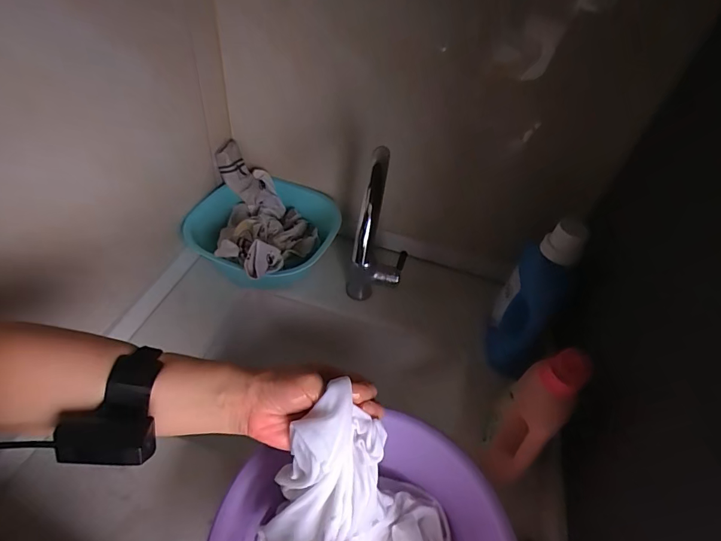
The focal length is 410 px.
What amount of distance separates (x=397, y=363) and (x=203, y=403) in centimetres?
53.1

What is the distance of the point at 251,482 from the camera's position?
1.535 ft

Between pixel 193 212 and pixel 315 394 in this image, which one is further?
pixel 193 212

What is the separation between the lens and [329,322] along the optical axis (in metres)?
0.809

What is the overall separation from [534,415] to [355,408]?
0.262m

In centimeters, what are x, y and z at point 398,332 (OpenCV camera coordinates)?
(7.5, 12.1, 80.8)

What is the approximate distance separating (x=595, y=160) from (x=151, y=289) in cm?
111.3

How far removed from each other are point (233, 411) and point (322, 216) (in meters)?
0.533

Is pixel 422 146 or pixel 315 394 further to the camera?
pixel 422 146

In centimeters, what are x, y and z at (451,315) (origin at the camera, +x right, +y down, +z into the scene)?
(17.5, 8.6, 79.2)

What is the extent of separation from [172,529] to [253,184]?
59.1 centimetres

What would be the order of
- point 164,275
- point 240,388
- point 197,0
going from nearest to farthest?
point 240,388 < point 197,0 < point 164,275

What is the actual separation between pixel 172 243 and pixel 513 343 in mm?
629

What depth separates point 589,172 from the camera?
112.9 cm

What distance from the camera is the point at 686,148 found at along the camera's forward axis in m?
0.622

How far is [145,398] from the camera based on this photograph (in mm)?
341

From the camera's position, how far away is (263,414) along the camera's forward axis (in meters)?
0.366

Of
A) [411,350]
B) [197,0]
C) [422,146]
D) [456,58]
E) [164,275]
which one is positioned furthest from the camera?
[456,58]

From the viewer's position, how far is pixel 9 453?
19.43 inches

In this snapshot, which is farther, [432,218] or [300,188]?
[432,218]

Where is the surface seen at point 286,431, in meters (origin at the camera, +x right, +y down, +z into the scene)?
(-0.067, 0.145, 0.371)

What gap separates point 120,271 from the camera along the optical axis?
651 millimetres

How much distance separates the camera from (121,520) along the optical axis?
0.505 meters
